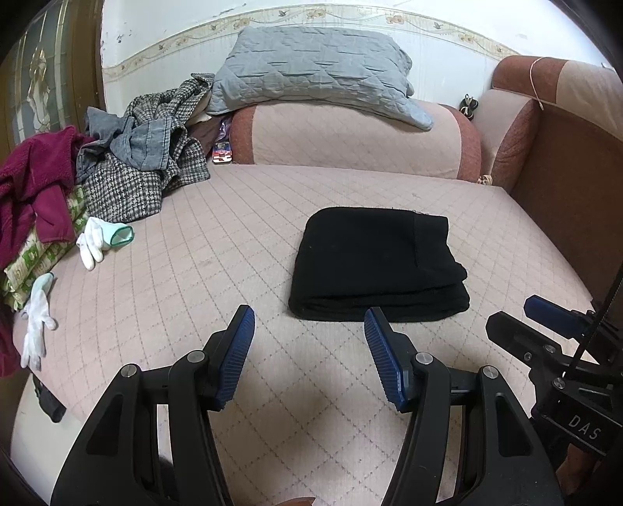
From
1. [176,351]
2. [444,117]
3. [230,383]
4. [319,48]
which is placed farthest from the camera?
[444,117]

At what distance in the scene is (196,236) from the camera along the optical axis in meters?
0.34

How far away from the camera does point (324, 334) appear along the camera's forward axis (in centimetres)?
21.8

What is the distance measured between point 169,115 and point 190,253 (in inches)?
16.41

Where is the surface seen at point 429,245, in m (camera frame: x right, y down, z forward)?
(0.138, -0.010, 0.250)

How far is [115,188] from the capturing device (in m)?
0.36

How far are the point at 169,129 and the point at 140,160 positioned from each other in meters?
0.10

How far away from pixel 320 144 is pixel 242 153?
22.7 cm

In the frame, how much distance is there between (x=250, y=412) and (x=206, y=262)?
204 millimetres

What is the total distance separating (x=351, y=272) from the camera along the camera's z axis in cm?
23.3

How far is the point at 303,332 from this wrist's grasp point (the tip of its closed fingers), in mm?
98

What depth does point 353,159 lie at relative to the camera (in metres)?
0.60

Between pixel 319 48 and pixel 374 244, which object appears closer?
pixel 374 244

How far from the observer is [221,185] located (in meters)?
0.50

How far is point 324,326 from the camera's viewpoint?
0.739 ft

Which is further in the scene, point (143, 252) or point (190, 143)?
point (190, 143)

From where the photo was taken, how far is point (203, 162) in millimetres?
568

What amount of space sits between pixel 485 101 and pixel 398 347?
96.5 centimetres

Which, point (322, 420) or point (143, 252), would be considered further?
point (143, 252)

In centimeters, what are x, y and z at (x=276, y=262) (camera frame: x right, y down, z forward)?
(-4.0, 1.1, 29.9)

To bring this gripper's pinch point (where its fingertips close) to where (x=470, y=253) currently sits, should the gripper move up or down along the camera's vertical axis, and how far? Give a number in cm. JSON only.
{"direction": "up", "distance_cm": 3.5}

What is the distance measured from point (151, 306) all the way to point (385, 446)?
275 mm

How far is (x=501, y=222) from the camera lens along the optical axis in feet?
1.27

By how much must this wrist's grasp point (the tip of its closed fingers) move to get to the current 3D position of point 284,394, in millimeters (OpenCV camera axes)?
(-19, 80, 39)

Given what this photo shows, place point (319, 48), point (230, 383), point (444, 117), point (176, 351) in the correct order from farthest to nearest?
point (444, 117) > point (319, 48) > point (176, 351) > point (230, 383)

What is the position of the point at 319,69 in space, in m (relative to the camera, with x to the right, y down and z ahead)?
(0.028, -0.476, 0.482)

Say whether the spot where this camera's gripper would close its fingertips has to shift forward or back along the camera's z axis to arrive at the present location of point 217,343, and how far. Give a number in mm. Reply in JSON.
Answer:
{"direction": "back", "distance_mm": 45}
